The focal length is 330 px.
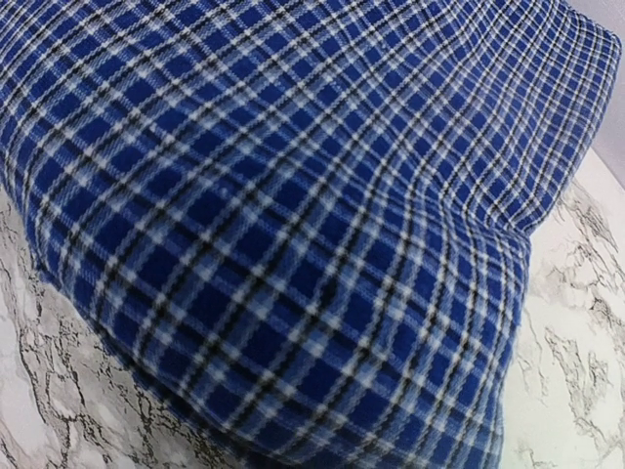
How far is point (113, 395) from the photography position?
96 mm

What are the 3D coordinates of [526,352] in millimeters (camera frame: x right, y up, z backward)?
(97, -51, -126)

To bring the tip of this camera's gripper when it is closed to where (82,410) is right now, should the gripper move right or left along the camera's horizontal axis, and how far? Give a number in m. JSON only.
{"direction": "left", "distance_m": 0.090}

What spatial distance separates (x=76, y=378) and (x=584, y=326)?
241 millimetres

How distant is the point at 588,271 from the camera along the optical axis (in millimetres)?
148

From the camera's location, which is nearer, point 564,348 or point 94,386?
point 94,386

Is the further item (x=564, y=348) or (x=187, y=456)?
(x=564, y=348)

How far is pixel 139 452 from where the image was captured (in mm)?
91

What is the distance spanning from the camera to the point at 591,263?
150mm

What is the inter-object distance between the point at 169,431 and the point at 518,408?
0.145 metres

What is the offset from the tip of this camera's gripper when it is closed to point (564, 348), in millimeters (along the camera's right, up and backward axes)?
(125, -2, -37)

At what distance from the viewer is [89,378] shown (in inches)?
3.76

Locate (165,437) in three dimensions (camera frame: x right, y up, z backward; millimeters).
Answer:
(-55, -70, -95)

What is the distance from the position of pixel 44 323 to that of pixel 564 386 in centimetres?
24.0

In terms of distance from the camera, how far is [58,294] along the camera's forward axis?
0.336 feet

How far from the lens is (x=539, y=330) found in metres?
0.131

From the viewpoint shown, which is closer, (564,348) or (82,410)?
(82,410)

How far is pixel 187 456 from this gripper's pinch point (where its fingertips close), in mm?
53

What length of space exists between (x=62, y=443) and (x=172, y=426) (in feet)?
0.168

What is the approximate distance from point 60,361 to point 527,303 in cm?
20.5

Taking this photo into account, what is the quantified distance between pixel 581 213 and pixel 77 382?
0.895ft

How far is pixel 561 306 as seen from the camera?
137mm

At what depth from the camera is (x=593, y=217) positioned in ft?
0.530

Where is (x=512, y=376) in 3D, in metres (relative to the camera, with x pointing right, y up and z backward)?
(0.087, -0.061, -0.122)
